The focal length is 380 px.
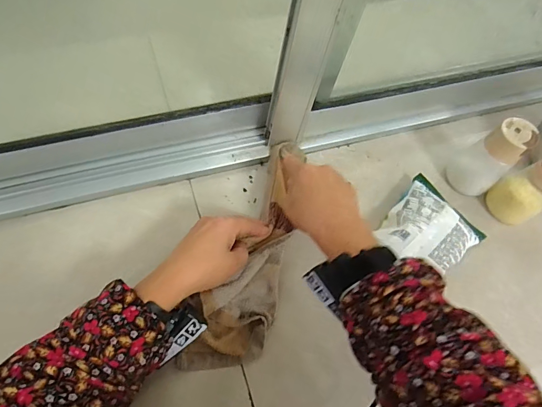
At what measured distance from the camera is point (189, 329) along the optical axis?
376mm

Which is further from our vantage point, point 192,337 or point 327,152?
point 327,152

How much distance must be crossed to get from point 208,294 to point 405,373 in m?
0.209

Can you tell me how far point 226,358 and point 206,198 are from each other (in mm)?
205

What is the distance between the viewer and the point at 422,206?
19.76 inches

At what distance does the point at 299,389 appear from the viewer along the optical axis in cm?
41.4

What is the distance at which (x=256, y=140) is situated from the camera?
1.752 feet

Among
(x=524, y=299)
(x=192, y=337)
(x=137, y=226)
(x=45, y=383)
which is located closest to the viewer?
(x=45, y=383)

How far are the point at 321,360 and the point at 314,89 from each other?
314mm

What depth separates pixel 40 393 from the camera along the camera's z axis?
0.902ft

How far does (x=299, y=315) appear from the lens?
17.60 inches

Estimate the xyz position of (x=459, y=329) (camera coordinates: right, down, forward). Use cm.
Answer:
(14.0, 9.5, 29.3)

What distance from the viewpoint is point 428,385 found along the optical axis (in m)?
0.278

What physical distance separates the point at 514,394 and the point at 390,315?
0.089 m

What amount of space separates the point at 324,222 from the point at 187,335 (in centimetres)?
18.1

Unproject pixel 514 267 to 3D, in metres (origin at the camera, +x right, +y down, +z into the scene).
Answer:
(0.328, 0.089, 0.543)

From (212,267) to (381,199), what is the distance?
275 mm

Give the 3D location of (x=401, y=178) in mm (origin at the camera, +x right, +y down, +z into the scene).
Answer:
(183, -34, 560)

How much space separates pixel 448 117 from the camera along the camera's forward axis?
25.07 inches

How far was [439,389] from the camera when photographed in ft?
0.899

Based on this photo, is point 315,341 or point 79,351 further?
point 315,341

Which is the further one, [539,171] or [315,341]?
[539,171]

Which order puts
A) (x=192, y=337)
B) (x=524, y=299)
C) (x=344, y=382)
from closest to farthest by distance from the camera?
1. (x=192, y=337)
2. (x=344, y=382)
3. (x=524, y=299)
